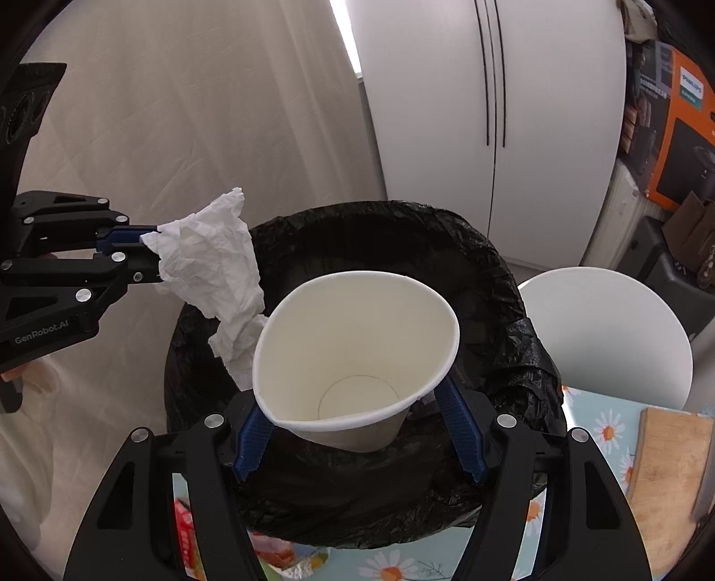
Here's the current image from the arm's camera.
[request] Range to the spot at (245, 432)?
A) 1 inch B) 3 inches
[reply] B
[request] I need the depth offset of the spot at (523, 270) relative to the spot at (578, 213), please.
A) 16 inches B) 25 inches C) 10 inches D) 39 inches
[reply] A
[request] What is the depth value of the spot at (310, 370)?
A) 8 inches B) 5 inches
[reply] B
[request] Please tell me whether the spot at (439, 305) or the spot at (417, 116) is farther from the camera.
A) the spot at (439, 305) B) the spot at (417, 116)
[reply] B
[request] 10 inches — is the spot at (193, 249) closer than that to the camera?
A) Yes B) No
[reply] A
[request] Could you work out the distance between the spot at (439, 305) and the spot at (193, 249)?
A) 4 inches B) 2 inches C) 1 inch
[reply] A
